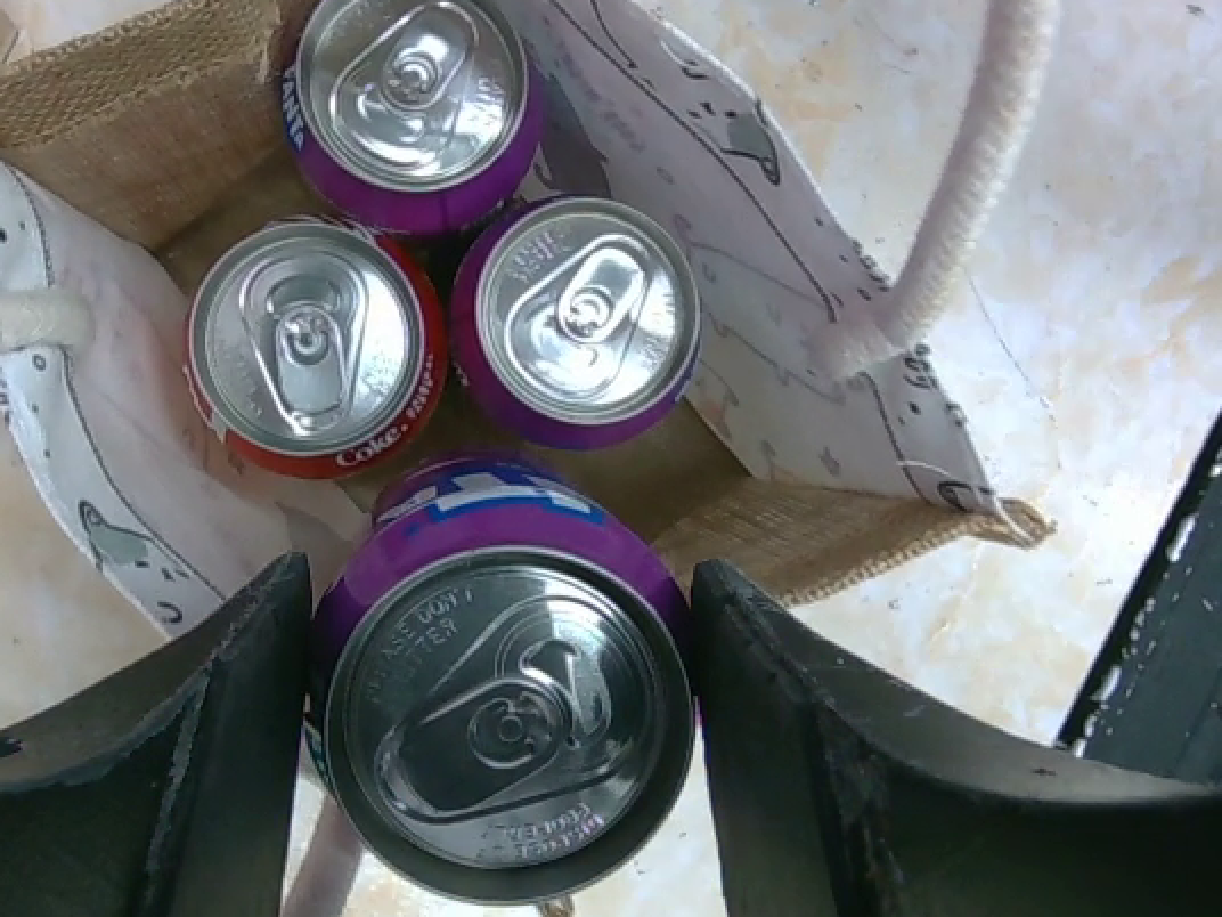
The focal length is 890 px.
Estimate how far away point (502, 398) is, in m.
0.211
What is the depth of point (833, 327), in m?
0.194
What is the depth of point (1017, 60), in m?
0.120
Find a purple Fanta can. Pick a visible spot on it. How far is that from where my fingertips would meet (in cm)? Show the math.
Where the fingertips would meet: pixel (509, 584), depth ≈ 14.9 cm
Purple Fanta can: pixel (504, 705), depth ≈ 12.4 cm
Ahead = object depth - fingertip depth = 12.4 - 14.9 = -2.5 cm
Right of the fingertips ≈ -0.1 cm
Down from the fingertips ≈ 1.4 cm
Straight-line distance = √(ahead² + right² + down²) = √((-2.5)² + (-0.1)² + 1.4²) = 2.9 cm
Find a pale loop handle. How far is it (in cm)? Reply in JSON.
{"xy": [906, 320], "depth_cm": 16.6}
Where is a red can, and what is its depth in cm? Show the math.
Position in the image: (318, 331)
Opposite edges: (315, 217), (315, 477)
Apparent size = 477 - 217 = 260 px
Actual size ≈ 6.1 cm
Depth = focal length × actual size / apparent size = 890 × 6.1 / 260 = 20.9 cm
